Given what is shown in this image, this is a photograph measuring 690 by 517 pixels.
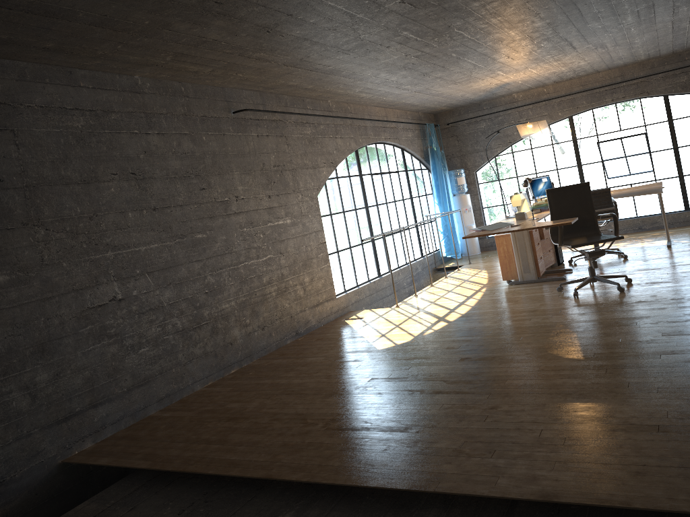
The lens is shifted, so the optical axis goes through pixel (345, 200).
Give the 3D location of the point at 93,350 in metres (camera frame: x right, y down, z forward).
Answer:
(-1.67, 0.99, 3.95)

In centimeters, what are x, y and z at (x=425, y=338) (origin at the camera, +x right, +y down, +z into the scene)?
(67, 115, 496)

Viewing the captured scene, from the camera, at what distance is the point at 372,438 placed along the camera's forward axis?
309 centimetres

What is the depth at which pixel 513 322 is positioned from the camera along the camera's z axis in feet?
16.3

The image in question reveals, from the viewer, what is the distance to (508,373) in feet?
12.2

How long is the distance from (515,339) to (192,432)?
2.38 metres

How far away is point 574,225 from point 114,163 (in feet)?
14.1

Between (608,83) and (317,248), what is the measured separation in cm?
556

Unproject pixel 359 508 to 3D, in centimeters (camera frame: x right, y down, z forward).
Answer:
(6, 133, 257)

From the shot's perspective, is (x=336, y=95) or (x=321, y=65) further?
(x=336, y=95)

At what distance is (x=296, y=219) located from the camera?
626 centimetres

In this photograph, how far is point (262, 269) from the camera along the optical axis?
5624 millimetres

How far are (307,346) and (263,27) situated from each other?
2926mm

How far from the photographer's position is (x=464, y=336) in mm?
4817

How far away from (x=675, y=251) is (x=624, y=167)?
15.1 m

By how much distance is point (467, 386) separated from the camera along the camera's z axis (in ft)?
11.9

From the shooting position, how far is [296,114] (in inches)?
249

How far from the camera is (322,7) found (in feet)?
12.7

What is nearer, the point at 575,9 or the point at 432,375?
the point at 432,375

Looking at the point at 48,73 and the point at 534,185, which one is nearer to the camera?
the point at 48,73

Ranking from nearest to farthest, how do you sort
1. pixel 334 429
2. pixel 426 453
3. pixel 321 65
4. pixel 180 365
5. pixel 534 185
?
1. pixel 426 453
2. pixel 334 429
3. pixel 180 365
4. pixel 321 65
5. pixel 534 185

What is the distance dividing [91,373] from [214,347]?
1.16m

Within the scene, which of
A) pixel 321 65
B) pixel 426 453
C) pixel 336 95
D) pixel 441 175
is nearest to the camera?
pixel 426 453
